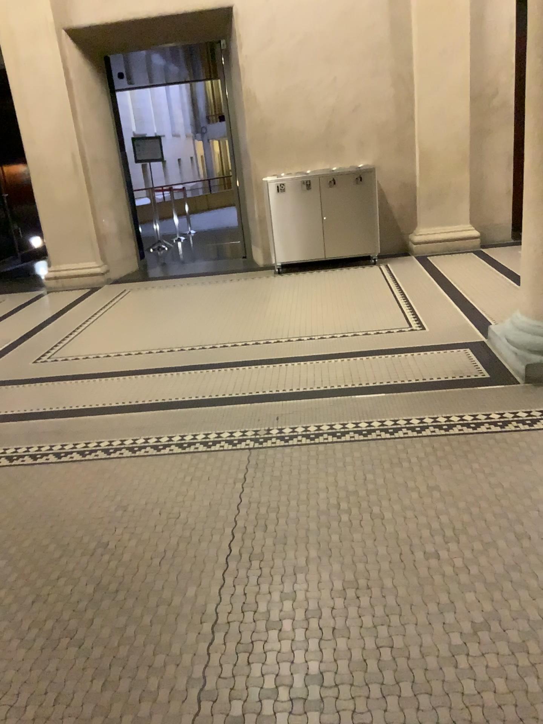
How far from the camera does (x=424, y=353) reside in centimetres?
380

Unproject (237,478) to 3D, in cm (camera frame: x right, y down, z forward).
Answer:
(-14, 54, 263)

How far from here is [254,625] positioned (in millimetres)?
1796

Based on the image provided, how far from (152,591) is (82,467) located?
3.47 feet

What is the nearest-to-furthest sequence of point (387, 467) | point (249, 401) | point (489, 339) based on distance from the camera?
point (387, 467)
point (249, 401)
point (489, 339)

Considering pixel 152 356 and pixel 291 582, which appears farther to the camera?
pixel 152 356

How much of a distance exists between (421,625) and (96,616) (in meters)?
1.00

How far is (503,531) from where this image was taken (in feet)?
6.81

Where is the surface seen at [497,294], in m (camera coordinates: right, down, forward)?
(1.78, -0.47, 4.72)

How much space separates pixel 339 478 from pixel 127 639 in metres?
1.07

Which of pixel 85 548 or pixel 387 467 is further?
pixel 387 467

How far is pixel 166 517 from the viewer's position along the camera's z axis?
2381 millimetres

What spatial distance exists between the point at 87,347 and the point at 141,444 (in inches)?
71.8

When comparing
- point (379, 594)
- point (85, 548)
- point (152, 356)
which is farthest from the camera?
point (152, 356)

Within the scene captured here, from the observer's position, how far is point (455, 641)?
5.44 ft

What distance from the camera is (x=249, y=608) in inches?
73.3

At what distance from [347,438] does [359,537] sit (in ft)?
2.53

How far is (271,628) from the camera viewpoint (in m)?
1.78

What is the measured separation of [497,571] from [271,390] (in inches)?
71.8

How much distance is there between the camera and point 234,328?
4.77 m

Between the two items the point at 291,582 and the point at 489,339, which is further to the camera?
the point at 489,339

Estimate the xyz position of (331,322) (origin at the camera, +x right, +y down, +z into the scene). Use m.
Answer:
(0.47, -0.25, 4.68)

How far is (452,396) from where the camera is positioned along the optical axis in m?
3.18
